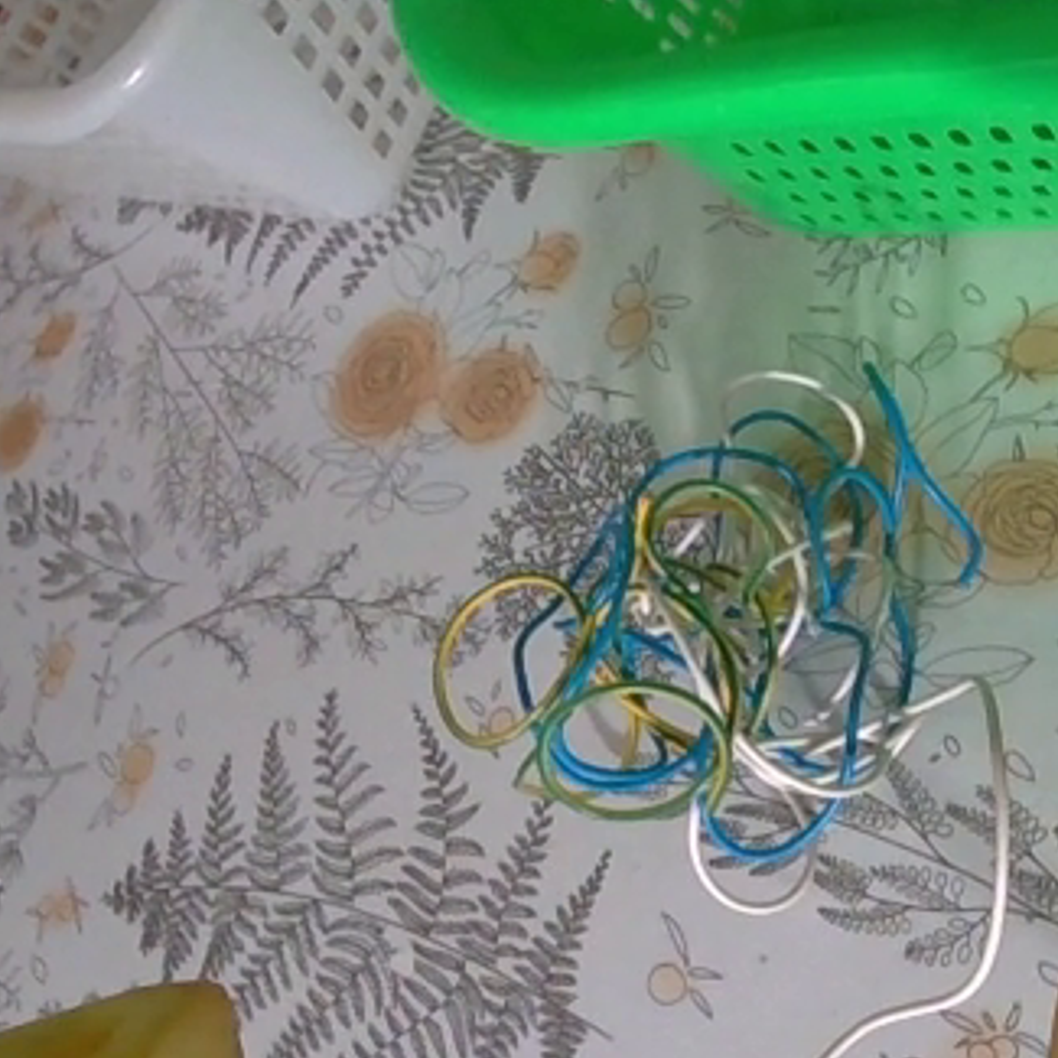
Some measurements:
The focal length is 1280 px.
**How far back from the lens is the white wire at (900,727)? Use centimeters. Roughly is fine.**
25 cm.

